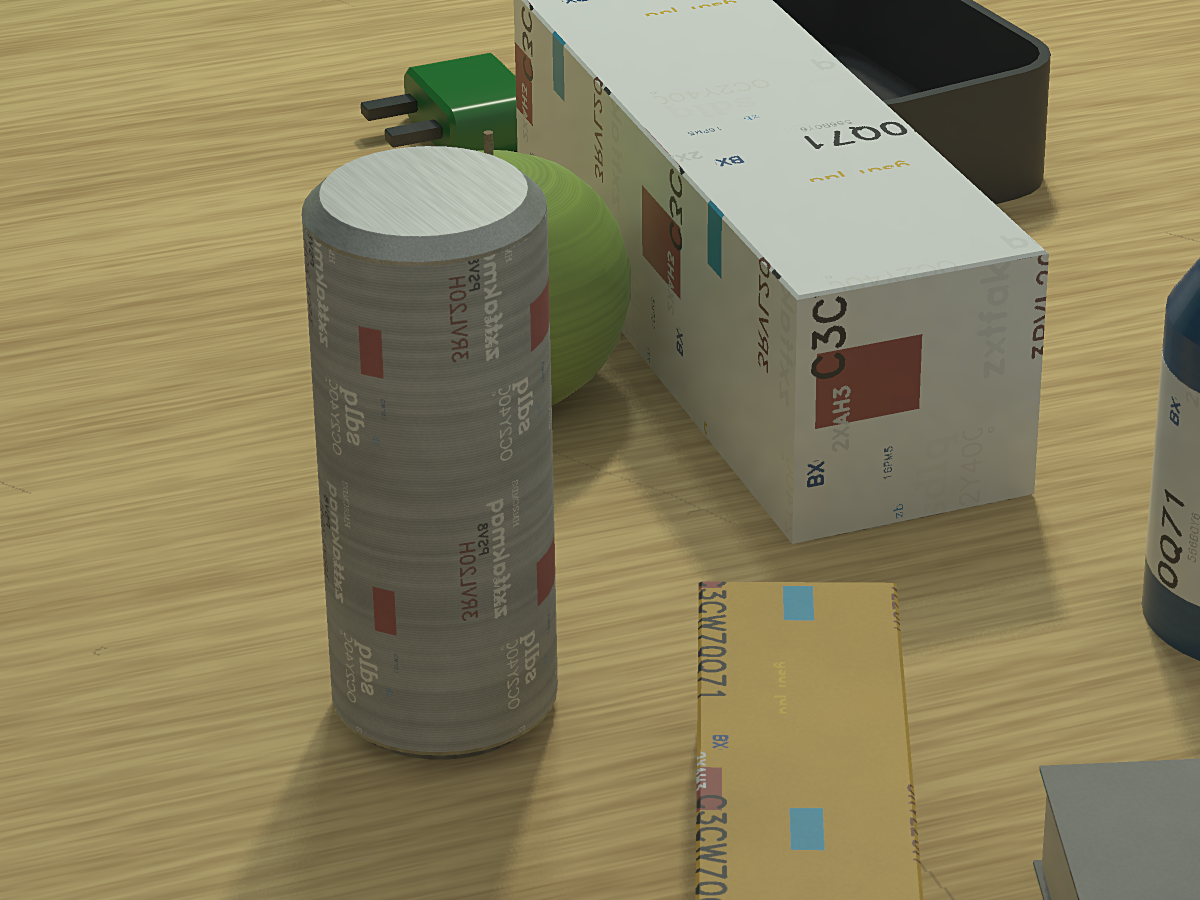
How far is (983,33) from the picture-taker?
1045mm

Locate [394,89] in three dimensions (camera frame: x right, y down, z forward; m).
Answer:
(-0.067, -0.118, 1.101)

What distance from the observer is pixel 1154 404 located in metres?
0.912

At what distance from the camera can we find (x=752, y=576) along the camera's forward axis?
32.99 inches

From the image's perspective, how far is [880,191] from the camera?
86.5cm

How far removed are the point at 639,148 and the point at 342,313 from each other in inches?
8.18

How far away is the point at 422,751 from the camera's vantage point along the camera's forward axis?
76.5 centimetres

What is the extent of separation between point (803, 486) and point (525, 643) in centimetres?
11.2

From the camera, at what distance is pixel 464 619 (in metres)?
0.748

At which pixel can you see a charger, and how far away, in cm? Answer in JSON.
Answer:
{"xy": [453, 105], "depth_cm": 104.3}

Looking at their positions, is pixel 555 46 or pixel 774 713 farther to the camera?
pixel 555 46

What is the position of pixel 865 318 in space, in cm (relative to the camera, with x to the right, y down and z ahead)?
(6.5, -3.2, 82.5)

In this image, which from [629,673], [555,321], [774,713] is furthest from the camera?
[555,321]

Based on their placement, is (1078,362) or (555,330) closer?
(555,330)

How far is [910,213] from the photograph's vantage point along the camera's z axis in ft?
2.801

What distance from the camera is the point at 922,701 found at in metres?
0.789

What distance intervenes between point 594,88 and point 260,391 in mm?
125

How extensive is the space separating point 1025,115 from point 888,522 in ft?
0.662
